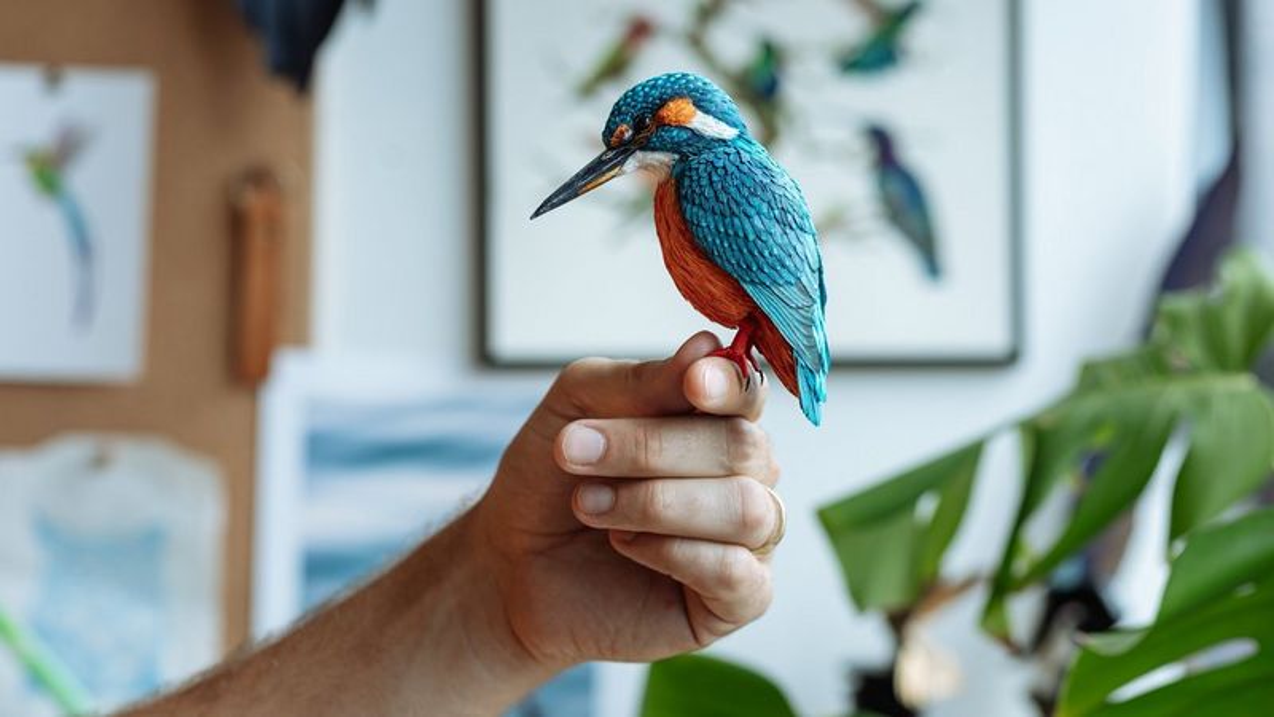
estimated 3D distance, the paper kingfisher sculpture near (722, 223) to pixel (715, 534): 14.1 cm
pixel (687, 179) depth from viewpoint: 63.5 cm
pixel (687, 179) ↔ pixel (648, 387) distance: 10.1 cm
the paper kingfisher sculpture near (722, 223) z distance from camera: 62.9 cm
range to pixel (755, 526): 72.0 cm
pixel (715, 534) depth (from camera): 71.8 cm
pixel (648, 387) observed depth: 70.8 cm
